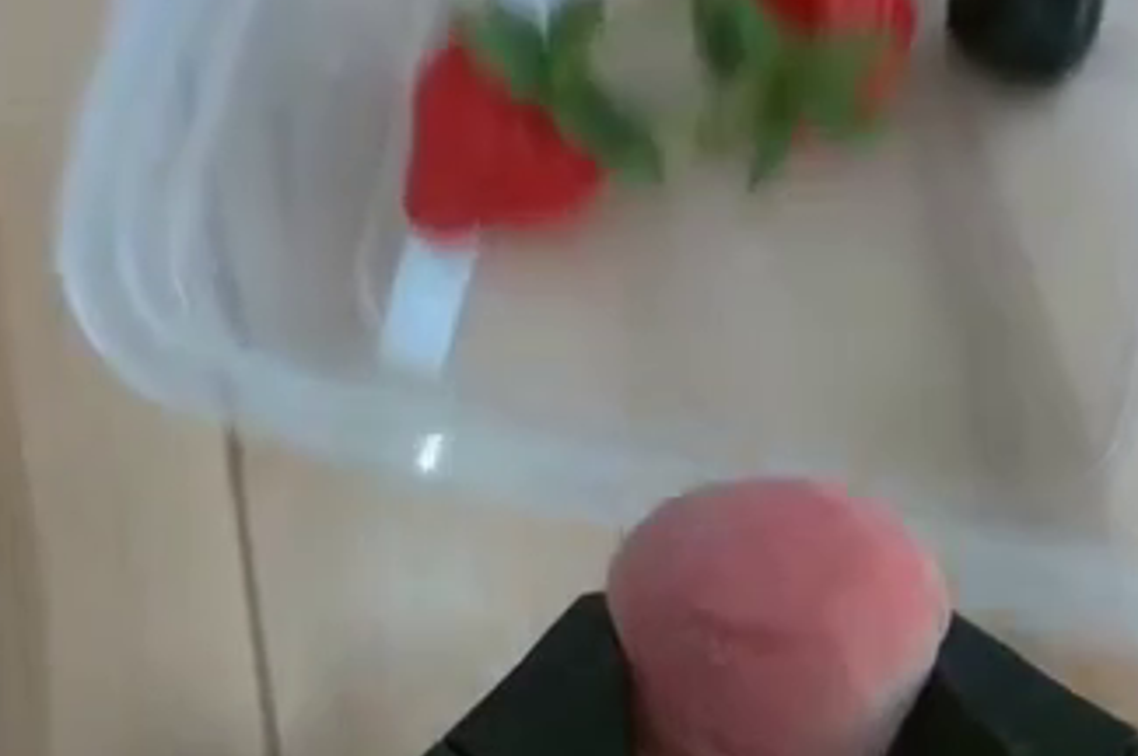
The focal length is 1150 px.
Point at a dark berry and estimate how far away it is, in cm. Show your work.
Position in the image: (1024, 5)
Edges: (947, 22), (1097, 22)
Apparent span = 1097 - 947 = 150 px
Physical span ≈ 2.3 cm
Depth = focal length * physical span / apparent span = 1150 * 2.3 / 150 = 17.6 cm
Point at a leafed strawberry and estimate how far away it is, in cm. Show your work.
Position in the image: (526, 134)
Edges: (509, 12), (539, 227)
Apparent span = sqrt((539 - 509)^2 + (227 - 12)^2) = 217 px
Physical span ≈ 3.1 cm
Depth = focal length * physical span / apparent span = 1150 * 3.1 / 217 = 16.4 cm
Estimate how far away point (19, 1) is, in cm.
19.5
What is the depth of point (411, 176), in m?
0.174
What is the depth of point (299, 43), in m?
0.194
